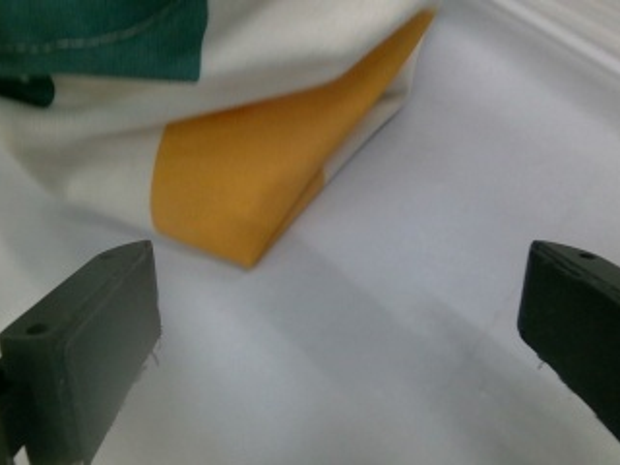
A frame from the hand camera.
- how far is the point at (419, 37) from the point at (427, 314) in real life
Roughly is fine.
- around 9 centimetres
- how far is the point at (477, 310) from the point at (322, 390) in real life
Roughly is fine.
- around 5 centimetres
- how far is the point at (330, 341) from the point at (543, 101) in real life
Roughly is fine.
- around 12 centimetres
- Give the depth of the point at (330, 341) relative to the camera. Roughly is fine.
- around 14 centimetres
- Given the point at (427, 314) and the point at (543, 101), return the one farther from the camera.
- the point at (543, 101)
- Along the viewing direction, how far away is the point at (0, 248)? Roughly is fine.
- around 17 centimetres
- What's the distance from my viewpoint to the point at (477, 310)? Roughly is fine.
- around 13 centimetres
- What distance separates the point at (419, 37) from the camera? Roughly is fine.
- around 14 centimetres
